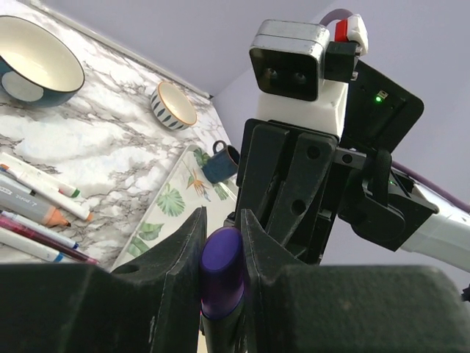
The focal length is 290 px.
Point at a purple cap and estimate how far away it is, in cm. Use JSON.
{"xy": [221, 264], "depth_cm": 11.0}
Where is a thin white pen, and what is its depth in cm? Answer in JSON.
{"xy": [20, 220], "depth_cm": 30.2}
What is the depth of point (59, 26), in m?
0.52
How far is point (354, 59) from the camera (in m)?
0.15
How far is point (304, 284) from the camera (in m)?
0.03
